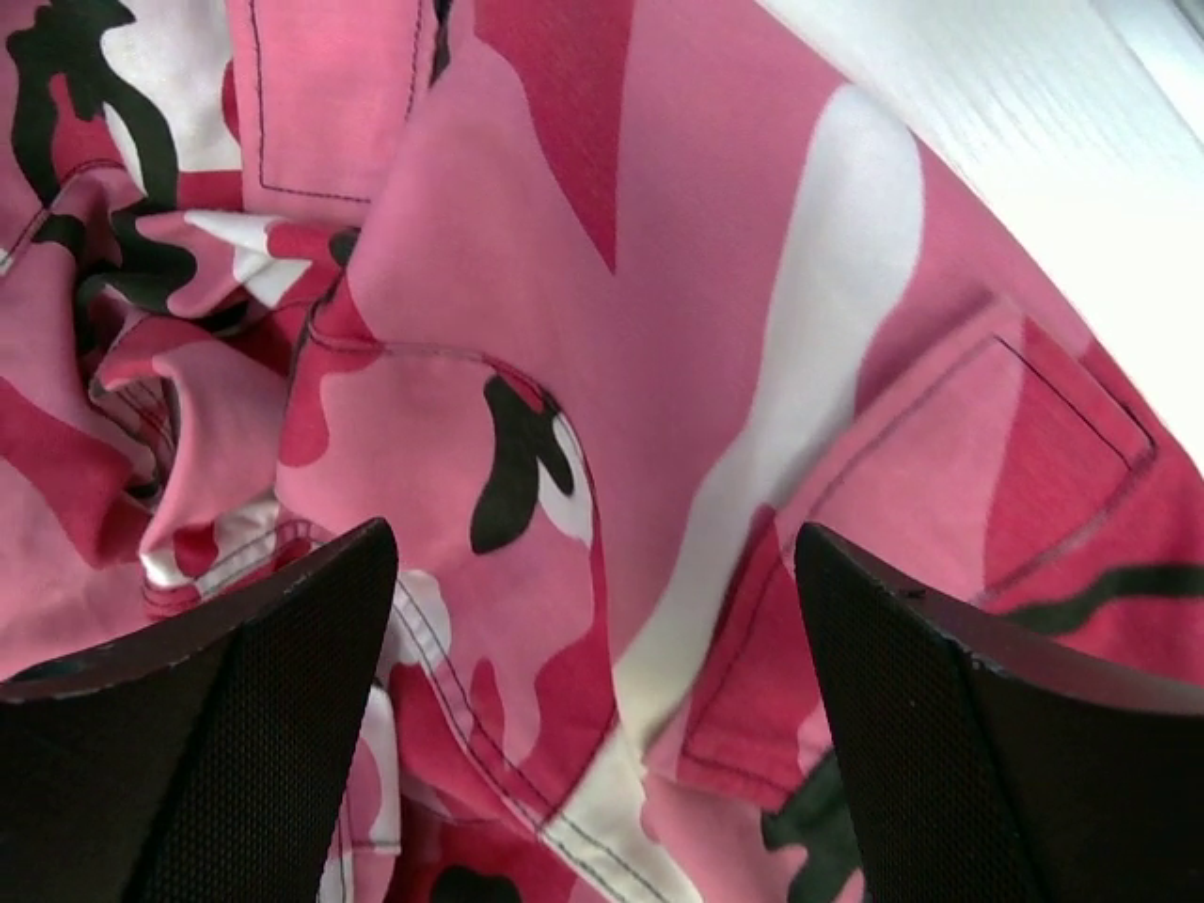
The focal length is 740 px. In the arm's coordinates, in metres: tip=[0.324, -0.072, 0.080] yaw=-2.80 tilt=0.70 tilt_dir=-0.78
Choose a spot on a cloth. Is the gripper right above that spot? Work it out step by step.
Cloth: at (608, 305)
Going straight down, the gripper lands at: (619, 512)
Error right in the picture ≈ -0.005 m
Error up in the picture ≈ 0.045 m
Picture right, in the arm's axes = (cos(yaw), sin(yaw)) = (cos(-2.80), sin(-2.80)) = (-0.942, -0.335)
Picture up, in the arm's axes = (-sin(yaw), cos(yaw)) = (0.335, -0.942)
Move = error right * picture right + error up * picture up = -0.005 * (-0.942, -0.335) + 0.045 * (0.335, -0.942) = (0.020, -0.041) m
Goal = tip + move = (0.324, -0.072) + (0.020, -0.041) = (0.344, -0.113) m
Length of the move = sqrt(0.020^2 + (-0.041)^2) = 0.046 m
Lined up (within 0.02 m)? 0.046 >= 0.02, so no
